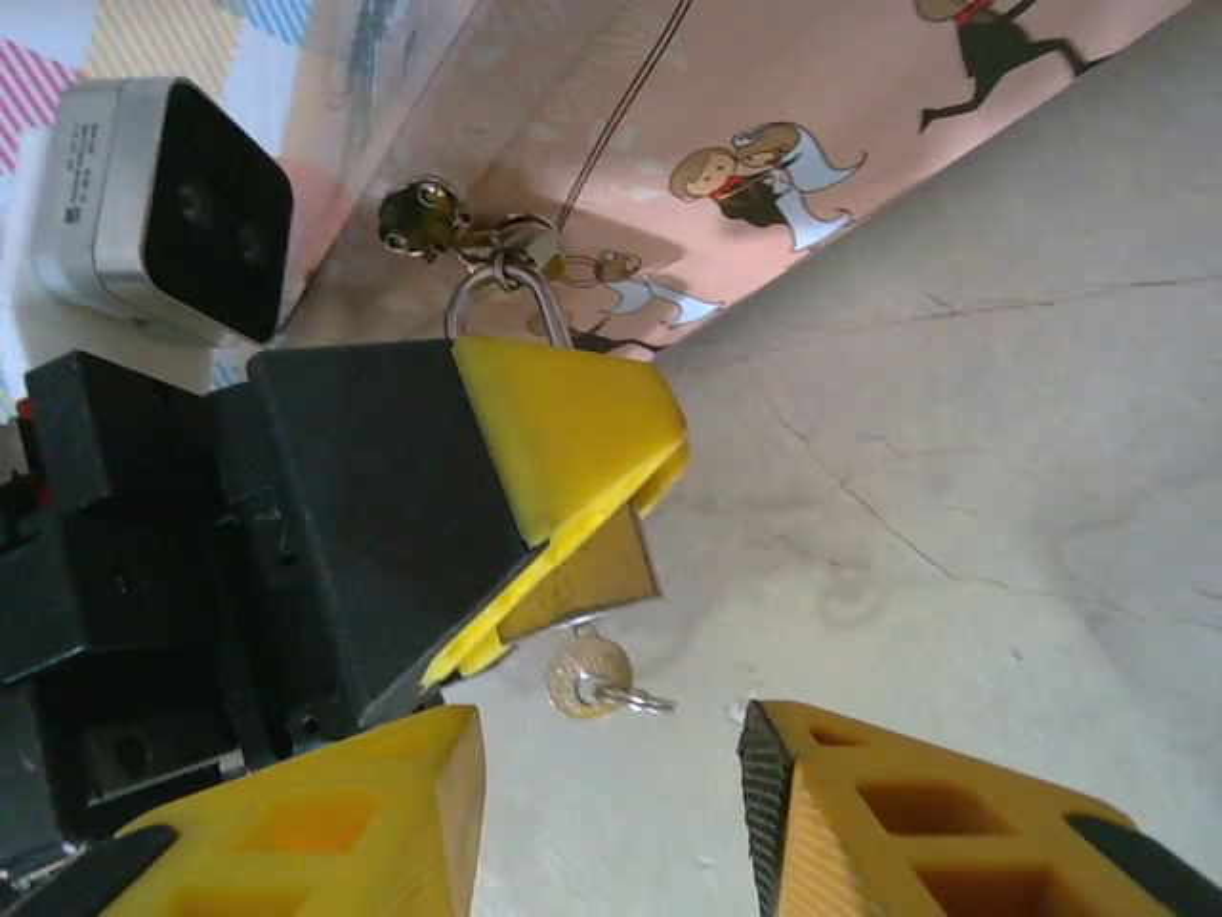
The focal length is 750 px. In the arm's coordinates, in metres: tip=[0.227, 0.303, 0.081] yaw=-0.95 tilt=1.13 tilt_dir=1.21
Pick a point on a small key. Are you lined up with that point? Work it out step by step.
Small key: pixel (587, 679)
Where the gripper would land if lowered vertically: (908, 749)
Gap right in the picture ≈ -0.029 m
Gap up in the picture ≈ 0.012 m
Picture right, in the arm's axes = (cos(yaw), sin(yaw)) = (cos(-0.95), sin(-0.95)) = (0.582, -0.813)
Picture up, in the arm's axes = (-sin(yaw), cos(yaw)) = (0.813, 0.582)
Move = gap right · picture right + gap up · picture up = -0.029 · (0.582, -0.813) + 0.012 · (0.813, 0.582) = (-0.007, 0.031) m
New position = tip + move = (0.227, 0.303) + (-0.007, 0.031) = (0.220, 0.334) m
Distance to move = √((-0.007)² + 0.031²) = 0.032 m
Lined up (within 0.02 m)? 0.032 ≥ 0.02, so no
